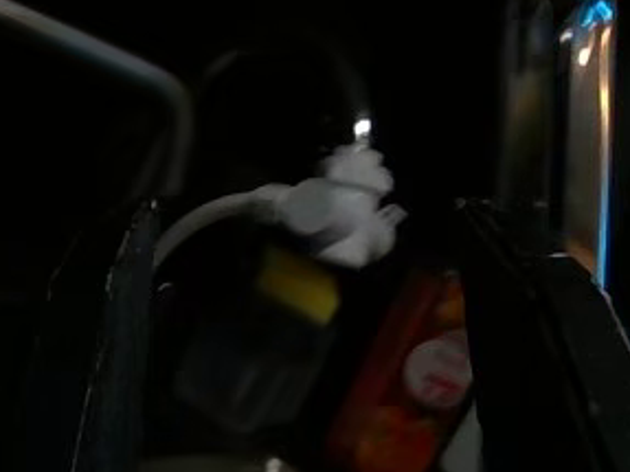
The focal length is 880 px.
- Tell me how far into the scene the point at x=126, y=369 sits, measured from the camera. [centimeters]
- about 9 cm
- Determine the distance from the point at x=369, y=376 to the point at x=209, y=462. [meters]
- about 0.17 m
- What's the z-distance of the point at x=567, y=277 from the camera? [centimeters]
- about 9 cm
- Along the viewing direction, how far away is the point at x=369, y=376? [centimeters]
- about 77 cm
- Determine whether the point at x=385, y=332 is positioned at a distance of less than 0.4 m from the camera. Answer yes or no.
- no
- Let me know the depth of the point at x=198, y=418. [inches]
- about 28 in
